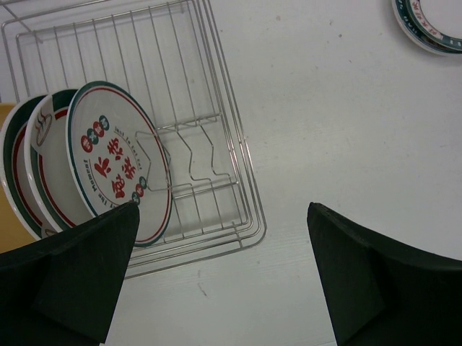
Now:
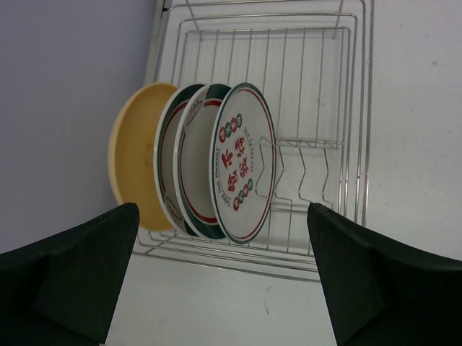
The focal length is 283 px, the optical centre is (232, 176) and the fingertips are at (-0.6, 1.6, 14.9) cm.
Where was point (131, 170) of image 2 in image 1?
out of view
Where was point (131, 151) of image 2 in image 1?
out of view
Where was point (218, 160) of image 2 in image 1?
[91, 171]
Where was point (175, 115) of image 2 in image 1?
[21, 138]
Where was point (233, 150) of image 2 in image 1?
[108, 155]
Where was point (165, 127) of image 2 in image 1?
[13, 156]
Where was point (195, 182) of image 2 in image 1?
[74, 204]
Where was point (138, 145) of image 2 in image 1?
out of view
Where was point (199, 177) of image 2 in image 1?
[75, 197]
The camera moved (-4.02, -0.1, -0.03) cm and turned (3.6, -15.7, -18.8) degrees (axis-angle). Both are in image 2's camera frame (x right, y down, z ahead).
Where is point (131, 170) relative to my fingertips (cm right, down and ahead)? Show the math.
Same point in image 1: out of view, so can't triangulate
Depth by eye ≈ 32.1 cm
Right of the camera = (x - centre x) × depth / focal length = (131 - 232) × 32.1 / 283 = -11.5 cm
Down from the camera = (y - centre y) × depth / focal length = (170 - 176) × 32.1 / 283 = -0.7 cm
From the fingertips = (right, down, depth) - fingertips = (-11.5, -0.7, 32.1) - (-0.6, 1.6, 14.9) = (-10.9, -2.3, 17.2) cm
Between the fingers? no
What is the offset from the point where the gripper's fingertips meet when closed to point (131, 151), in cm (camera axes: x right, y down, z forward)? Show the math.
Same point in image 1: out of view, so can't triangulate
Depth by eye ≈ 32.3 cm
Right of the camera ≈ -11.7 cm
Down from the camera ≈ -3.0 cm
From the fingertips = (right, down, depth) - fingertips = (-11.7, -3.0, 32.3) - (-0.6, 1.6, 14.9) = (-11.1, -4.6, 17.4) cm
Between the fingers? no
